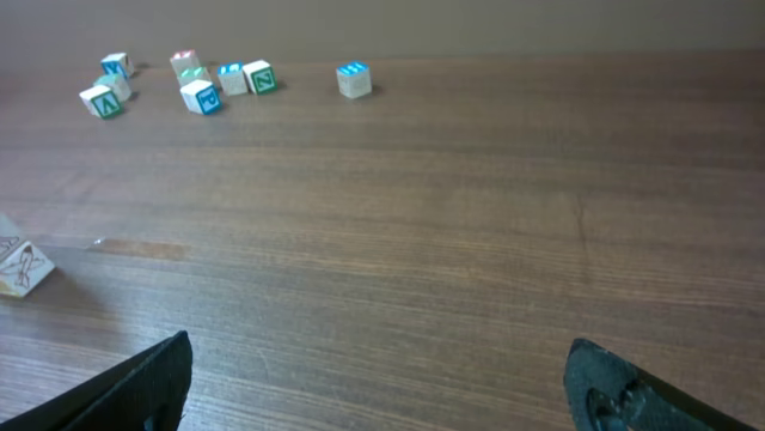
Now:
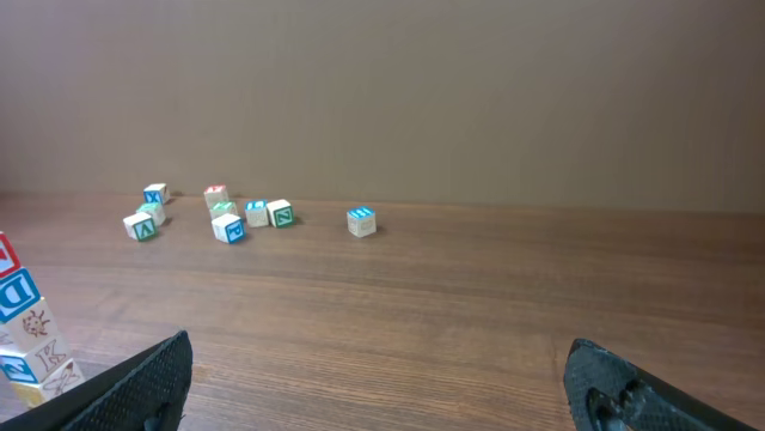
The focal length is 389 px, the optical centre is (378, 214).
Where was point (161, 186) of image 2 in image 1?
[121, 55]
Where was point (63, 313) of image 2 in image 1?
[25, 197]
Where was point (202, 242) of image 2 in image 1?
[174, 116]
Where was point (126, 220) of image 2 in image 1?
[83, 95]
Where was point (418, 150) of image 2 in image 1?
out of view
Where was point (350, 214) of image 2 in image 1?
[340, 71]
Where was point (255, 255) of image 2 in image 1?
[234, 126]
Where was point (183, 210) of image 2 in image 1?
[151, 83]
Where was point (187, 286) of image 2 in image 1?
[159, 163]
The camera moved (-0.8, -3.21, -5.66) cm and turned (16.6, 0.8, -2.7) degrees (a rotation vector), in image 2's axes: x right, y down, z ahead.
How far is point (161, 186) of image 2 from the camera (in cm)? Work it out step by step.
Same point in image 1: (121, 55)
Lens distortion: small
Corrected for the turn = (121, 55) rotated by (-16.6, -0.8, 2.7) degrees = (137, 164)
Parallax in x = 137 - 161 = -24 px
Pixels from centre = 137 - 378 = -241 px
Depth = (focal length × move right - pixels from centre × move ahead) / parallax = (389 × (-0.8) - (-241) × (-5.66)) / (-24) = (-311.2 - 1364.06) / (-24) = -1675.26 / (-24) = 69.8 cm
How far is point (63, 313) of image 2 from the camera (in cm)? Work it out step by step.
Same point in image 1: (25, 197)
Lens distortion: small
Corrected for the turn = (25, 197) rotated by (-16.6, -0.8, 2.7) degrees = (5, 294)
Parallax in x = 5 - 63 = -58 px
Pixels from centre = 5 - 378 = -373 px
Depth = (focal length × move right - pixels from centre × move ahead) / parallax = (389 × (-0.8) - (-373) × (-5.66)) / (-58) = (-311.2 - 2111.18) / (-58) = -2422.38 / (-58) = 41.8 cm
